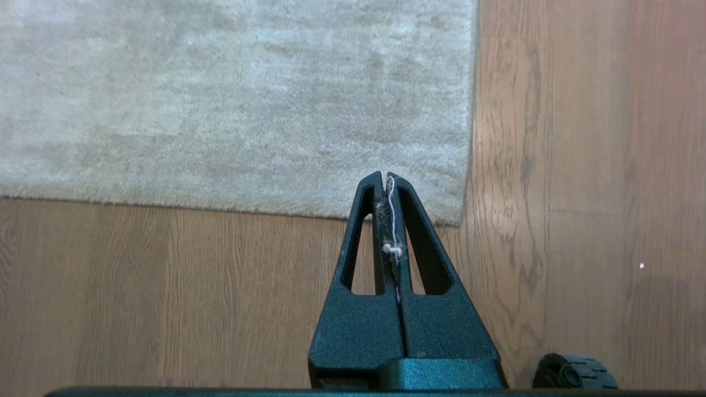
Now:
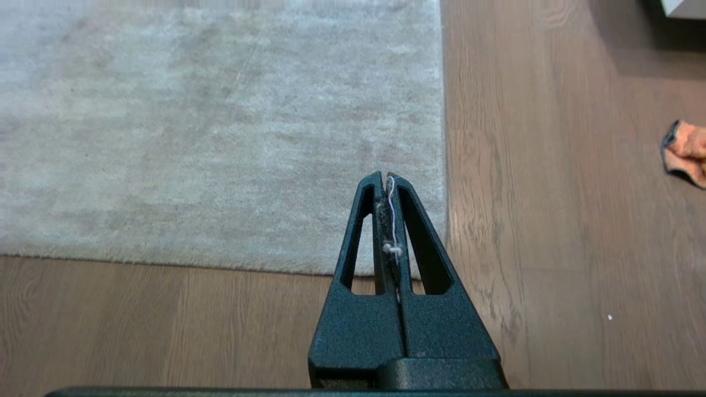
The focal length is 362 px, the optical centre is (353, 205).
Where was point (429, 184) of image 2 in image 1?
[451, 111]
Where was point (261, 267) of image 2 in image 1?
[256, 208]
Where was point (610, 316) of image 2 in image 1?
[642, 264]
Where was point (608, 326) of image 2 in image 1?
[637, 275]
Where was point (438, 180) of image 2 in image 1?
[463, 105]
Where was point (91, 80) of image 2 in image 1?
out of view
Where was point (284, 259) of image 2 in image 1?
[282, 200]
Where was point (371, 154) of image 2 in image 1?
[382, 70]
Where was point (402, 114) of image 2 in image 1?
[422, 16]
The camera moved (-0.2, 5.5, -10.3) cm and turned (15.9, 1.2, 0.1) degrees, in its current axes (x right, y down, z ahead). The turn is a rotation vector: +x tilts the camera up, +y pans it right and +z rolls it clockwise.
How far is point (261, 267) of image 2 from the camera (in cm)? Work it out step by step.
In image 1: (256, 208)
Lens distortion: small
Corrected for the turn = (256, 208) rotated by (-15.9, -1.2, -0.1) degrees = (244, 312)
Parallax in y = 312 − 267 = 45 px
Pixels from centre = 312 − 205 = 107 px
Depth = (focal length × move down − pixels from centre × move ahead) ÷ parallax = (362 × 5.5 − 107 × (-10.3)) ÷ 45 = (1991 − (-1102.1)) ÷ 45 = 3093.1 ÷ 45 = 68.7 cm
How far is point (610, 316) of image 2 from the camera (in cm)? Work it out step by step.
In image 1: (642, 264)
Lens distortion: small
Corrected for the turn = (642, 264) rotated by (-15.9, -1.2, -0.1) degrees = (655, 372)
Parallax in y = 372 − 316 = 56 px
Pixels from centre = 372 − 205 = 167 px
Depth = (focal length × move down − pixels from centre × move ahead) ÷ parallax = (362 × 5.5 − 167 × (-10.3)) ÷ 56 = (1991 − (-1720.1)) ÷ 56 = 3711.1 ÷ 56 = 66.3 cm
